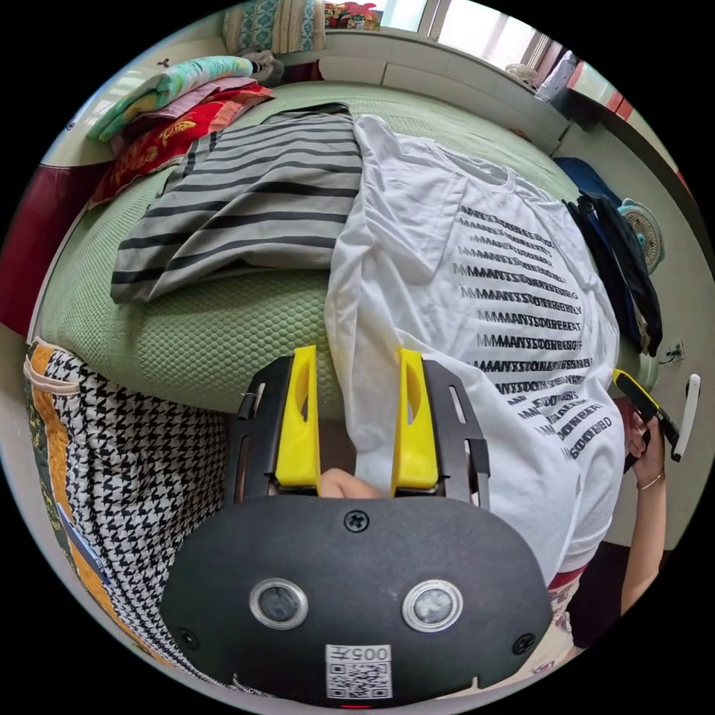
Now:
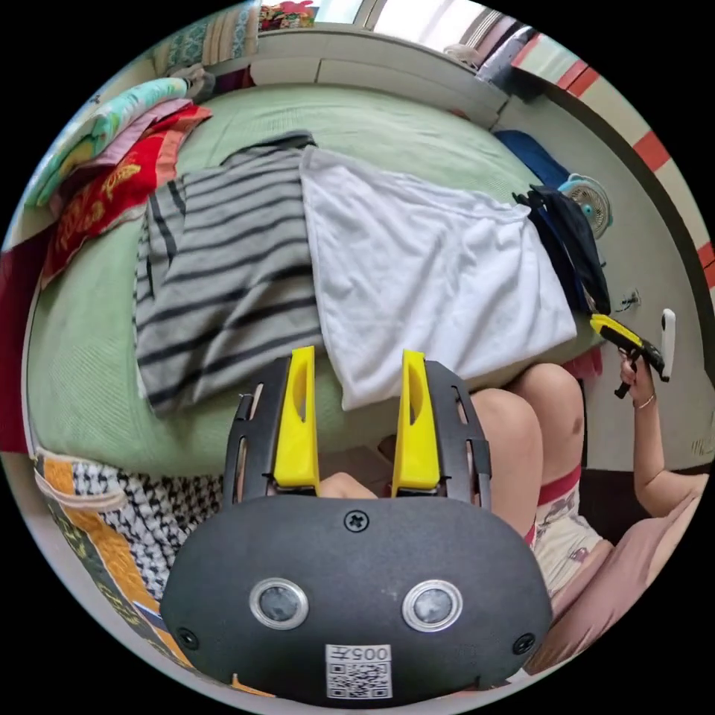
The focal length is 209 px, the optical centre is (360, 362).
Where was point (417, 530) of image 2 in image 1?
on the gripper
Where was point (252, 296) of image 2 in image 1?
[231, 203]
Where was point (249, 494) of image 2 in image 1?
on the gripper
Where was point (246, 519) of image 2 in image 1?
on the gripper
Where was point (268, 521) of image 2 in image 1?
on the gripper
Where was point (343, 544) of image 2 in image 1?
on the gripper
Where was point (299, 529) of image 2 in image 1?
on the gripper
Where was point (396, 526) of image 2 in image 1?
on the gripper
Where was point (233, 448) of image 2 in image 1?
on the gripper
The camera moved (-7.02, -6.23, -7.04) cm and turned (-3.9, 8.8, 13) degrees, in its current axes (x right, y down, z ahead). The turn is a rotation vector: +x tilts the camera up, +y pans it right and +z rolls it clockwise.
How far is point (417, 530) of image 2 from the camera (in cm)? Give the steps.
In image 1: it moves with the camera, so can't triangulate
Depth by eye ≈ 4.4 cm
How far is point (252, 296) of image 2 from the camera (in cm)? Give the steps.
In image 1: (231, 203)
Lens distortion: too large to triangulate
Depth by eye ≈ 18.1 cm
